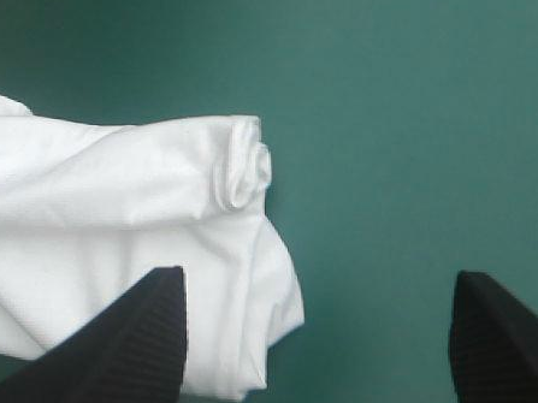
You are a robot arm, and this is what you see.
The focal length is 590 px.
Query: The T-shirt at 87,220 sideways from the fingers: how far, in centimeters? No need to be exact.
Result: left 12
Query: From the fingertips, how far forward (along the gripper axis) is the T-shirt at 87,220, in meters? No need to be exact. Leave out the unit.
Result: 0.18
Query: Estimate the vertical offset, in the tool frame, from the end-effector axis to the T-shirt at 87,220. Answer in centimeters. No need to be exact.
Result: down 7
